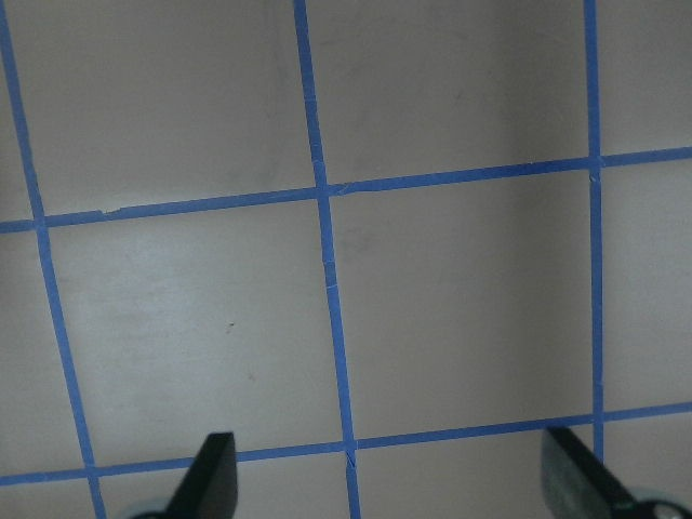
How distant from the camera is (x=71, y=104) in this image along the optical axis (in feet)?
1.375

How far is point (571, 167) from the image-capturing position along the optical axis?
1.437ft

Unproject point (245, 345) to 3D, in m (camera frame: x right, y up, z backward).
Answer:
(-0.092, -0.076, -0.455)

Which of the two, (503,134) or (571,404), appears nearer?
(503,134)

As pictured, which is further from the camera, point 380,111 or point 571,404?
point 571,404

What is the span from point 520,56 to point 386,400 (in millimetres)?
325

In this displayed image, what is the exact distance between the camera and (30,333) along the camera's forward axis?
44.7 centimetres

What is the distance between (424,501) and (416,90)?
1.252ft

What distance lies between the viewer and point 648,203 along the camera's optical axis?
44.5 centimetres

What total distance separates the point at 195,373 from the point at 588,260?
1.217 feet

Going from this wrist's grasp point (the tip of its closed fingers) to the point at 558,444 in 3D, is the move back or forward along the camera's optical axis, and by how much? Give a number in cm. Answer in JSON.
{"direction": "back", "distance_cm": 2.7}

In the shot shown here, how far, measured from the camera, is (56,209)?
0.432 m

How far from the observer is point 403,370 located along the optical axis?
0.463 metres

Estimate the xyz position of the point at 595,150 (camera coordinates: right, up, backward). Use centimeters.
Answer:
(21.6, 9.6, -43.6)

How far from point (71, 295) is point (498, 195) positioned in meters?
0.387

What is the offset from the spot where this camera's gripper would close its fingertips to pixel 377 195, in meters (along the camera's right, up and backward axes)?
(0.014, 0.115, -0.277)

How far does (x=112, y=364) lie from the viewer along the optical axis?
0.454 m

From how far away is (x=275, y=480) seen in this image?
1.565 feet

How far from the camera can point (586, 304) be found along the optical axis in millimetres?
458

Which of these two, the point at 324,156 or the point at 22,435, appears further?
the point at 22,435

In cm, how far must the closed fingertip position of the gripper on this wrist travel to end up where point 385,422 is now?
32.5

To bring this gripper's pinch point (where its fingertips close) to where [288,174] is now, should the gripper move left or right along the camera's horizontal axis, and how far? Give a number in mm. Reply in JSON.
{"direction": "left", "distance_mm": 63}

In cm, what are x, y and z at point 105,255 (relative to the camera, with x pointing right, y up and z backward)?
(-21.2, 0.5, -43.9)

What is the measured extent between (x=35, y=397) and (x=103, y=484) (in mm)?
104

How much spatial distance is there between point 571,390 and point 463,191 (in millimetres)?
215
